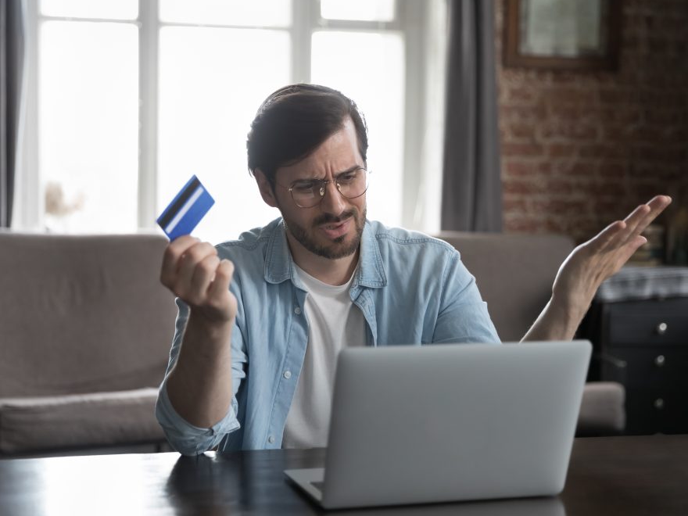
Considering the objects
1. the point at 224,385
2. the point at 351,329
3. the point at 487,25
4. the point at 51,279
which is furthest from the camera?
the point at 487,25

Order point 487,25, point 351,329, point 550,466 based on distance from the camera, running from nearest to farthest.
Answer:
point 550,466 → point 351,329 → point 487,25

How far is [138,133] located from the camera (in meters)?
3.87

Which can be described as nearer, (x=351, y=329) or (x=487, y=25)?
(x=351, y=329)

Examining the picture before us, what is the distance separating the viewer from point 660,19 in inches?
165

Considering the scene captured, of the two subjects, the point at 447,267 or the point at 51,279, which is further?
the point at 51,279

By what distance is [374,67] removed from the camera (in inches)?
157

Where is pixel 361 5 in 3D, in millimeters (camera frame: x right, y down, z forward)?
(79, -1130, 3978)

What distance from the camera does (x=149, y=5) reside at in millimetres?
3830

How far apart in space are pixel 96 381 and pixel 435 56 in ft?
6.62

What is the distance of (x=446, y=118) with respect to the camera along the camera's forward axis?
3.87 meters

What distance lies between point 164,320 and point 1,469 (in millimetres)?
2207

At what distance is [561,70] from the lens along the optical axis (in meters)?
4.10

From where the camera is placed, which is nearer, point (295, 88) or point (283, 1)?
point (295, 88)

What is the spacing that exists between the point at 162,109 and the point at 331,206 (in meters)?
2.47

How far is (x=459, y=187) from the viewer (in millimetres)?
3868

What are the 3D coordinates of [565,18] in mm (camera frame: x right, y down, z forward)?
(1008, -1090, 4030)

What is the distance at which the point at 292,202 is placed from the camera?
1622 millimetres

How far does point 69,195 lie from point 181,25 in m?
0.88

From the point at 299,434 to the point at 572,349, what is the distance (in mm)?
670

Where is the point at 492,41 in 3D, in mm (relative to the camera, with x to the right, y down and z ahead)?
(650, -947, 3870)

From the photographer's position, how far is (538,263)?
3541 millimetres

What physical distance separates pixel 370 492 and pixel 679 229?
3.35m
